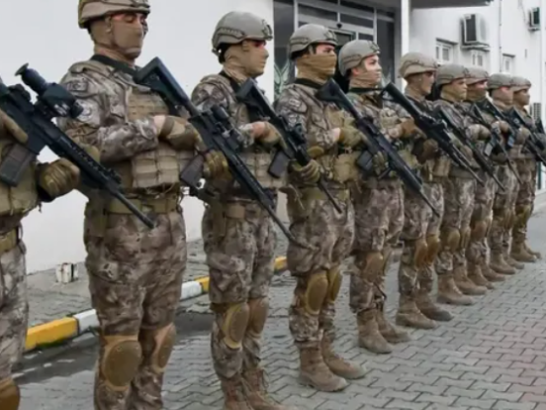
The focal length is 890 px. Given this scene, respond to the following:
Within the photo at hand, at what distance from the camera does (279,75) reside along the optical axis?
1200 cm

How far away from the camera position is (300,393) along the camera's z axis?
523cm

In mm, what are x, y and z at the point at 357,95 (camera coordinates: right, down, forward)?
(567, -735, 5982)

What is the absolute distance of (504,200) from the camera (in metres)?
8.53

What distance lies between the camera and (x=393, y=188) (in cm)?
591

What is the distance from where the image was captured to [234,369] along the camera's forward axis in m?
4.59

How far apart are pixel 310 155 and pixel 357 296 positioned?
1.45 meters

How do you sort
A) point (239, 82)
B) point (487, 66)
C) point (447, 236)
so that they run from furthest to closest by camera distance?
point (487, 66)
point (447, 236)
point (239, 82)

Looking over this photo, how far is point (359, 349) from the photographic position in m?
6.17

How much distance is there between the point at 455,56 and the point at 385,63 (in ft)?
9.71

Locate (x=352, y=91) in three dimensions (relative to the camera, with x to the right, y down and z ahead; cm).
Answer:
(53, -76, 599)

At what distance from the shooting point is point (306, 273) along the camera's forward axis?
518 centimetres

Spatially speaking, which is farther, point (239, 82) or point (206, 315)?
point (206, 315)

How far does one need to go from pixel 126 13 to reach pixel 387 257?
278 cm

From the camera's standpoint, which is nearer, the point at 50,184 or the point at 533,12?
the point at 50,184

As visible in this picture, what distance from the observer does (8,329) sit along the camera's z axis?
10.9ft

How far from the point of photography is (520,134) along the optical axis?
8.67 m

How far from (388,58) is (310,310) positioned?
1064 cm

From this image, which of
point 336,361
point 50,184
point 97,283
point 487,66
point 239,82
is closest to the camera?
point 50,184

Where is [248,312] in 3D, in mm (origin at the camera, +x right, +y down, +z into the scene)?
(-117, 539, 4554)

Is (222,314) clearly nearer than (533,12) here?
Yes

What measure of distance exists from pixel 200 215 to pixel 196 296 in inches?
102

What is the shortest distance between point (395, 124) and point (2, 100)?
363 centimetres
